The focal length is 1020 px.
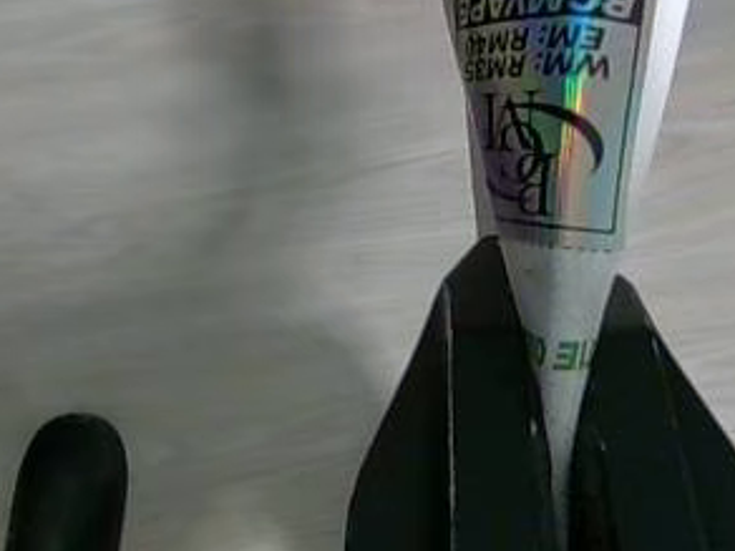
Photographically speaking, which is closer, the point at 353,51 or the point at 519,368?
the point at 519,368

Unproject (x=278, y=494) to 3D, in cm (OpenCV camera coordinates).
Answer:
(-5.7, 14.0, 70.2)

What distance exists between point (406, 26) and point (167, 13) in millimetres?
170

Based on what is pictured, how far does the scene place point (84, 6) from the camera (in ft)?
2.381

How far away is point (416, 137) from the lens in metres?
0.703

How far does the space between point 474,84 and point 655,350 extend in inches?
0.94

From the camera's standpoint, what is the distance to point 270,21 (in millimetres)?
712

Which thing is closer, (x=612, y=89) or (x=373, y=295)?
(x=612, y=89)

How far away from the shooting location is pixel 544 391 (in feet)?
0.250

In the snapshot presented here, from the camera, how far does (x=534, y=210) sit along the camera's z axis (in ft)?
0.240

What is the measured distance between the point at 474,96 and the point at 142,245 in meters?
0.662

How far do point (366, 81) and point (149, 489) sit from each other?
30.7cm

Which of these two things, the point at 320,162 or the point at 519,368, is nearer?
the point at 519,368

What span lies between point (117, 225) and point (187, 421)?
0.141 m

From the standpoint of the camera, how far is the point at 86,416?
707 mm

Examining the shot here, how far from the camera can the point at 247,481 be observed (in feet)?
2.310

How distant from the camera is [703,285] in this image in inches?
26.36

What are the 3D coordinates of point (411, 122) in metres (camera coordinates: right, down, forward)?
(0.031, -0.107, 0.703)

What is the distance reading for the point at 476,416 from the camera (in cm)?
7.3

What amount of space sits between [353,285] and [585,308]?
0.630 meters

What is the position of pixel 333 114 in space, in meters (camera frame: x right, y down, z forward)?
(-0.023, -0.113, 0.707)
